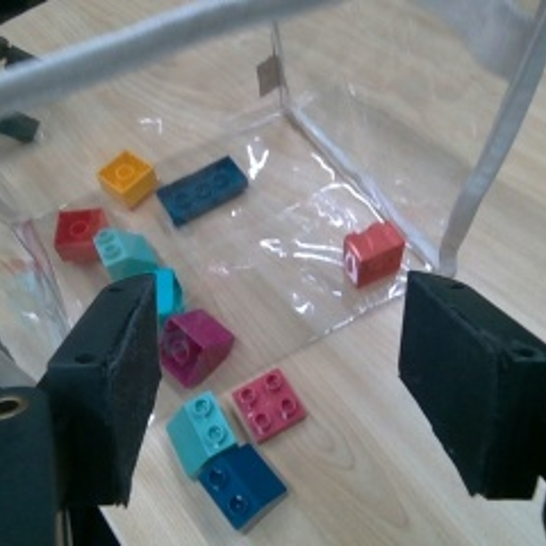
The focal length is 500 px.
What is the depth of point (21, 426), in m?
0.062
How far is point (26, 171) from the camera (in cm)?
41.3
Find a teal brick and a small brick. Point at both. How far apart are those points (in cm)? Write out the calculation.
Teal brick: at (199, 428), depth: about 25.4 cm
Small brick: at (269, 406), depth: about 27.4 cm
Offset in the image plane: about 3.8 cm
Depth offset = 27.4 - 25.4 = 2.0 cm
Total distance = sqrt(offset in the image plane^2 + depth offset^2) = sqrt(3.8^2 + 2.0^2) = 4.3 cm
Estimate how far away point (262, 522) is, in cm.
25.2
